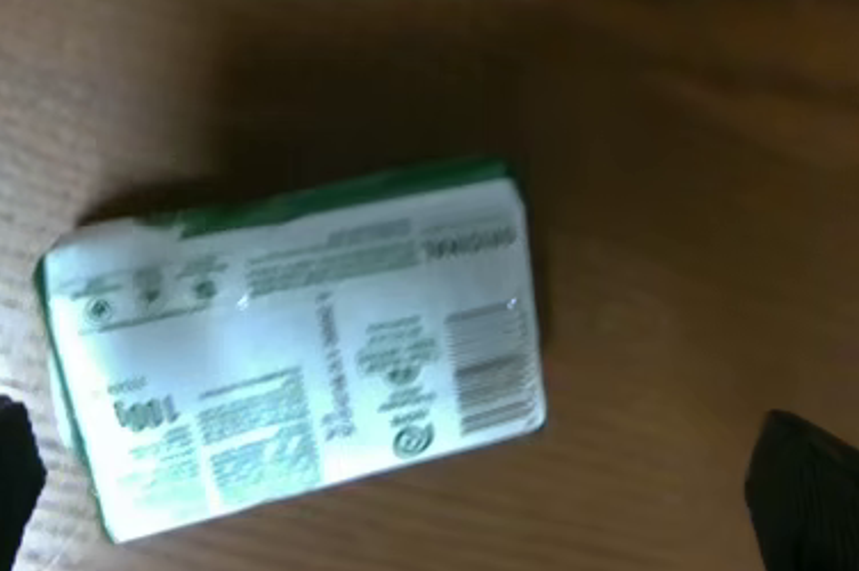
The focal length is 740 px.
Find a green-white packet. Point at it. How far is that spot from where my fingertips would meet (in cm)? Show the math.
Where the fingertips would meet: at (379, 467), depth ≈ 9.5 cm
Green-white packet: at (293, 348), depth ≈ 13.4 cm
Ahead = object depth - fingertip depth = 13.4 - 9.5 = 3.9 cm
Right of the fingertips ≈ -1.6 cm
Down from the fingertips ≈ -0.7 cm
Straight-line distance = √(ahead² + right² + down²) = √(3.9² + (-1.6)² + (-0.7)²) = 4.3 cm
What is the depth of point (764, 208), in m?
0.183
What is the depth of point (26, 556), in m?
0.158
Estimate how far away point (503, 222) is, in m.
0.138
